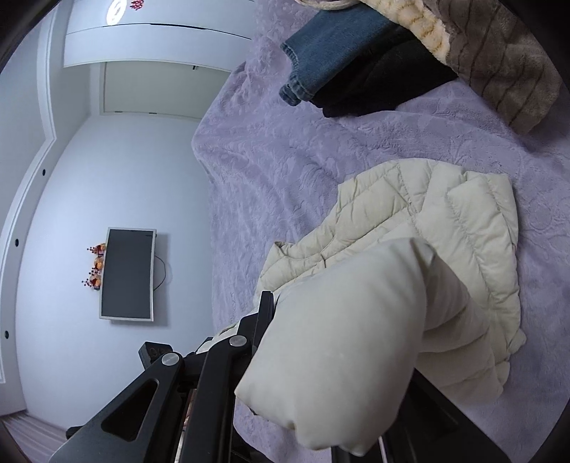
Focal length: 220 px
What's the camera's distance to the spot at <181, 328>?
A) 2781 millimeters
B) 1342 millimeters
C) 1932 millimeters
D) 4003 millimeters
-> B
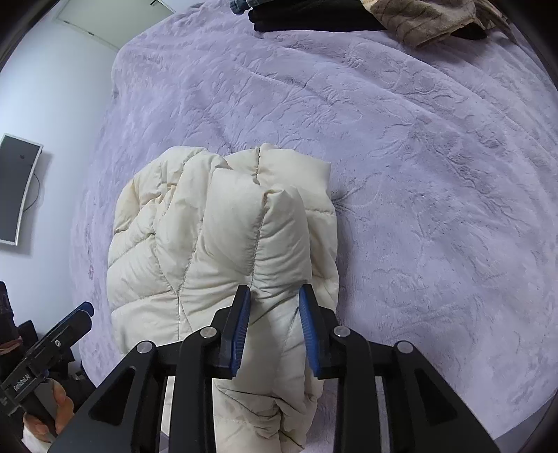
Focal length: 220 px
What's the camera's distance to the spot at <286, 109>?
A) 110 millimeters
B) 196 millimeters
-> B
